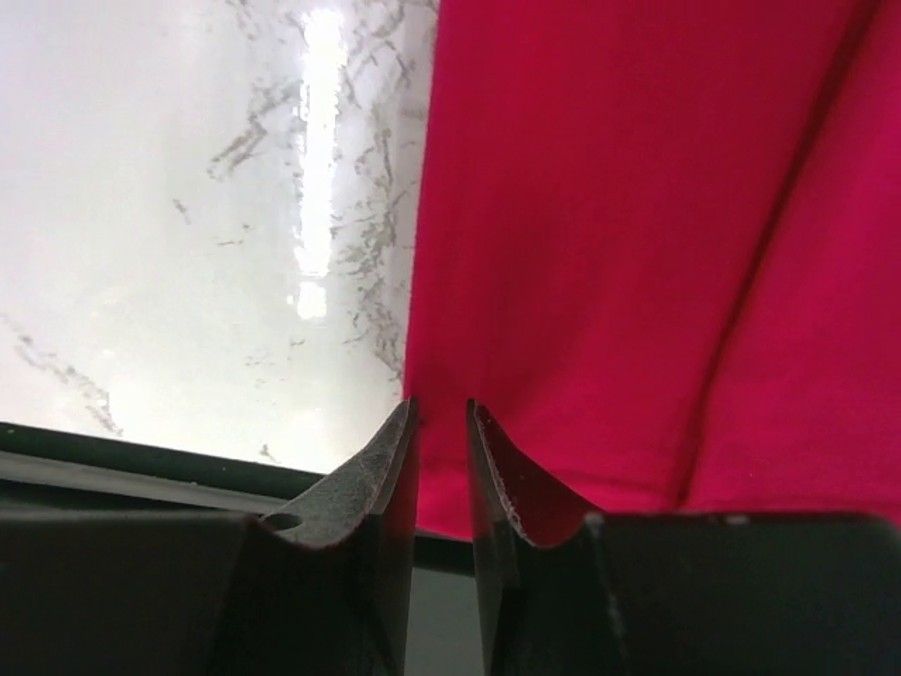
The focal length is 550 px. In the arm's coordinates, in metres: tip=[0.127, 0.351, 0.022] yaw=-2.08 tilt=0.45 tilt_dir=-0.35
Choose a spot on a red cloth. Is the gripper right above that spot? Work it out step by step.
Red cloth: at (617, 148)
Spot straight below the gripper: (443, 399)
Offset right in the image ≈ 0.041 m
Offset up in the image ≈ 0.068 m
Image right, in the arm's axes = (cos(yaw), sin(yaw)) = (cos(-2.08), sin(-2.08)) = (-0.487, -0.873)
Image up, in the arm's axes = (-sin(yaw), cos(yaw)) = (0.873, -0.487)
Move = offset right × image right + offset up × image up = 0.041 × (-0.487, -0.873) + 0.068 × (0.873, -0.487) = (0.039, -0.069) m
Target = tip + move = (0.127, 0.351) + (0.039, -0.069) = (0.166, 0.282) m
Distance to move = √(0.039² + (-0.069)²) = 0.079 m
Lined up (within 0.02 m)? 0.079 ≥ 0.02, so no
